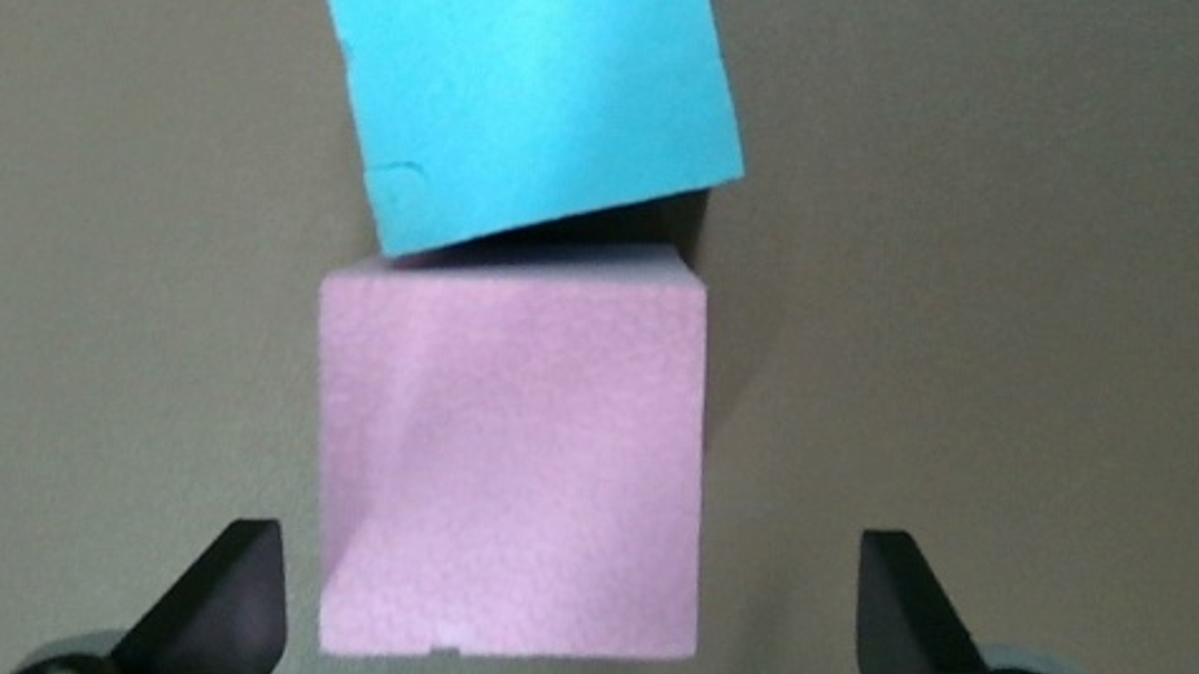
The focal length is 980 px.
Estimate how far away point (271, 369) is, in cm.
21.3
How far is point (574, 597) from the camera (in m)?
0.153
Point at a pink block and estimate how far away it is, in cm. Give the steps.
Position in the image: (513, 465)
Opposite edges: (319, 455), (702, 455)
Apparent size = 702 - 319 = 383 px
Actual size ≈ 5.9 cm
Depth = focal length · actual size / apparent size = 980 · 5.9 / 383 = 15.1 cm
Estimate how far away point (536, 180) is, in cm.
15.3
